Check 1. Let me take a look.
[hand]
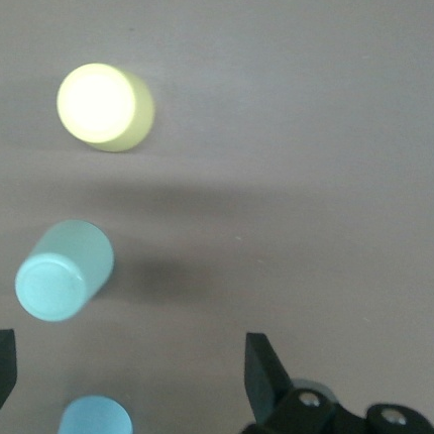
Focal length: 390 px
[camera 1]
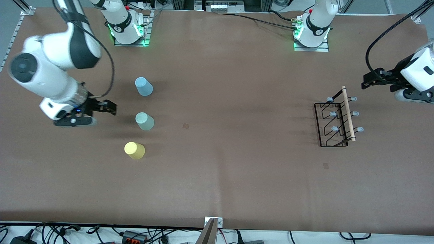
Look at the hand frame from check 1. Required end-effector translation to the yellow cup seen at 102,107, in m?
left: 0.029, then up: 0.111, then forward: 0.127

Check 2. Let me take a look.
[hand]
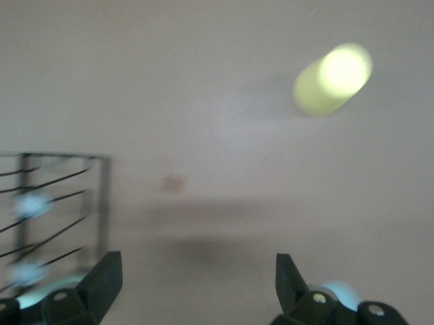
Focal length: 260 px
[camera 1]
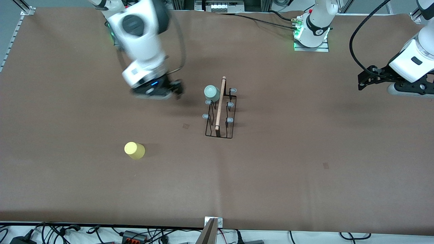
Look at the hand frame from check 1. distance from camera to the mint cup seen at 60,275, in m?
0.295

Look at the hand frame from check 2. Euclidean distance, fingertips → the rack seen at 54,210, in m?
0.338

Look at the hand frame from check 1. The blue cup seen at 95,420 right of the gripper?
no

